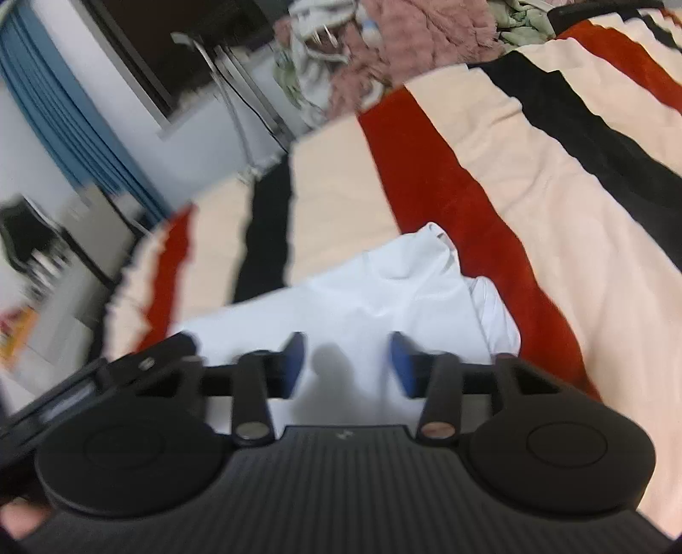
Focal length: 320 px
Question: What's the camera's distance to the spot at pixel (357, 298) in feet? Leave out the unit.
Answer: 0.6

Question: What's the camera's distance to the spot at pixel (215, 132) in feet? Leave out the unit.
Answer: 4.9

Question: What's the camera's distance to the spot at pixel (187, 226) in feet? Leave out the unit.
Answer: 1.6

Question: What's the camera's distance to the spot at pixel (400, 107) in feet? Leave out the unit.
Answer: 1.3

